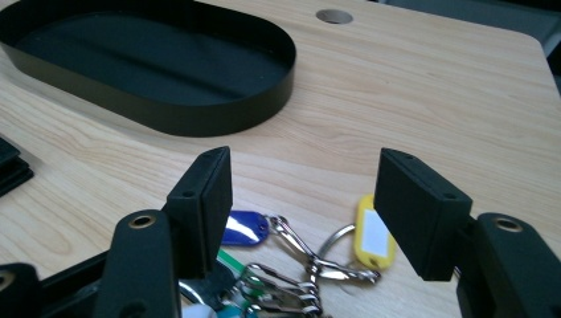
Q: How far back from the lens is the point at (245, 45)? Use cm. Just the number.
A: 30.5
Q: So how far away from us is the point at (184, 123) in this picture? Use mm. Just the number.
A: 203
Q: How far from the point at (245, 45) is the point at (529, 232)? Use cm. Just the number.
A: 29.3
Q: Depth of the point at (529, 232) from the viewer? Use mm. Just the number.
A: 63
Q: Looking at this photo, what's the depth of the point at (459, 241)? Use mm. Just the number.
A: 71
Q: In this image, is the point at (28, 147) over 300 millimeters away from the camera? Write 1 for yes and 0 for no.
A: 0
